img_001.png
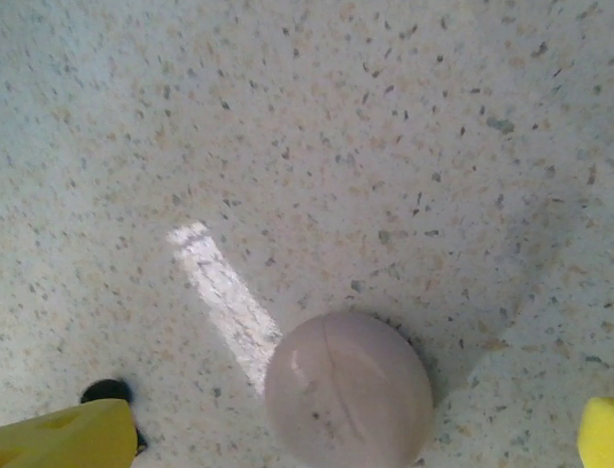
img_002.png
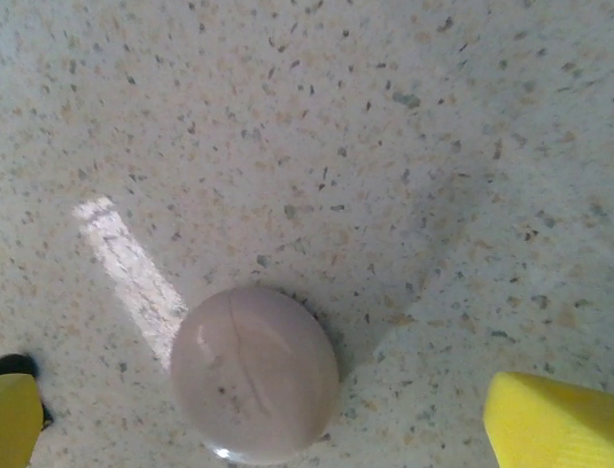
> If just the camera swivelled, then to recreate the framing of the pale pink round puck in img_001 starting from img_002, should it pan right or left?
Left
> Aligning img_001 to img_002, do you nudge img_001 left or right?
Left
